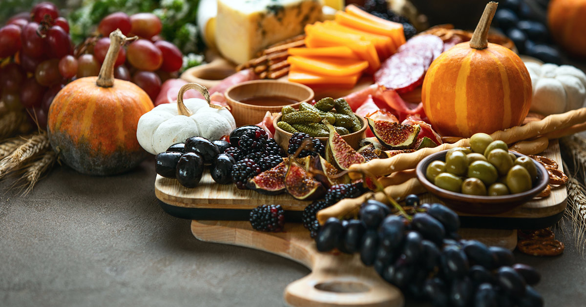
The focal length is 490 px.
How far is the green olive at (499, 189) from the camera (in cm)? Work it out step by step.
Endpoints: (487, 191), (508, 190)
Actual span ≈ 7.4 cm
Span in the image = √((508 − 487)² + (191 − 190)²) = 21 px
Distance = focal length × actual span / span in the image = 490 × 7.4 / 21 = 172.7 cm
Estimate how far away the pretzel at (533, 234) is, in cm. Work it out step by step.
Endpoints: (517, 234), (554, 233)
Actual span ≈ 14.4 cm
Span in the image = √((554 − 517)² + (234 − 233)²) = 37 px
Distance = focal length × actual span / span in the image = 490 × 14.4 / 37 = 190.7 cm
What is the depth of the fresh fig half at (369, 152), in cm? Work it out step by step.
Endpoints: (360, 153), (374, 147)
Actual span ≈ 6.9 cm
Span in the image = √((374 − 360)² + (153 − 147)²) = 15 px
Distance = focal length × actual span / span in the image = 490 × 6.9 / 15 = 225.4 cm
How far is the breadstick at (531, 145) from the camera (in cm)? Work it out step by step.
Endpoints: (509, 149), (548, 141)
Actual span ≈ 18.8 cm
Span in the image = √((548 − 509)² + (149 − 141)²) = 40 px
Distance = focal length × actual span / span in the image = 490 × 18.8 / 40 = 230.3 cm
